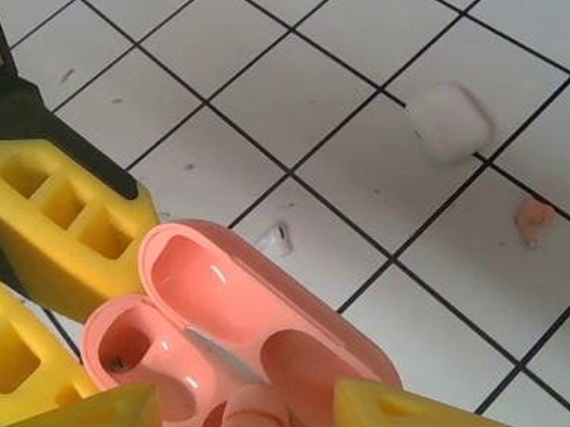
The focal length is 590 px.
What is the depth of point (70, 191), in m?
0.136
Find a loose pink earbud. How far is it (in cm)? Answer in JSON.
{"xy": [533, 218], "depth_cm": 39.0}
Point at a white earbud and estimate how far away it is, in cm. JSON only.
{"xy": [276, 242], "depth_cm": 42.0}
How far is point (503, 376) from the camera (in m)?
0.352
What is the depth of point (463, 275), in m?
0.384
